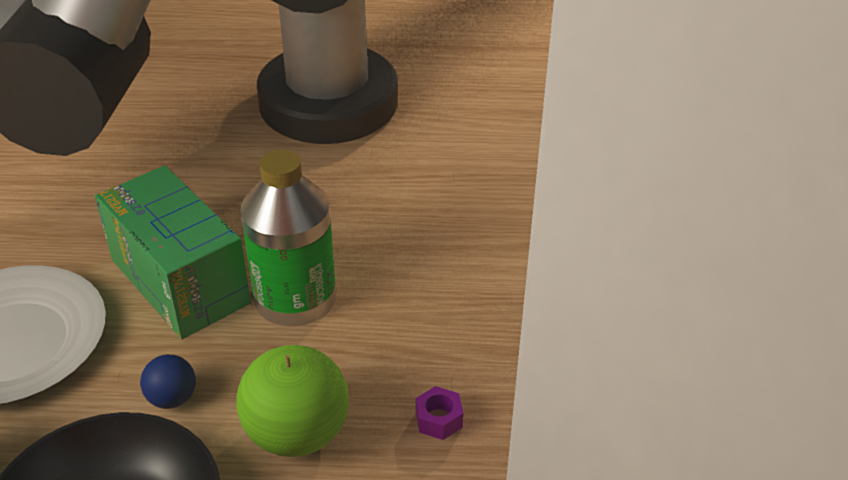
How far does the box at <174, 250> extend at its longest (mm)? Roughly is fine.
140 millimetres

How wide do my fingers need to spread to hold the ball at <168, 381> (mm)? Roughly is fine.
39 millimetres

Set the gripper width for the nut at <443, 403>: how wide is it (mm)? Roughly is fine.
33 millimetres

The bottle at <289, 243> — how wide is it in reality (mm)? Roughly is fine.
65 millimetres

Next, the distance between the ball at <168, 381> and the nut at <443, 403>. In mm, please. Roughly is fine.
199 millimetres

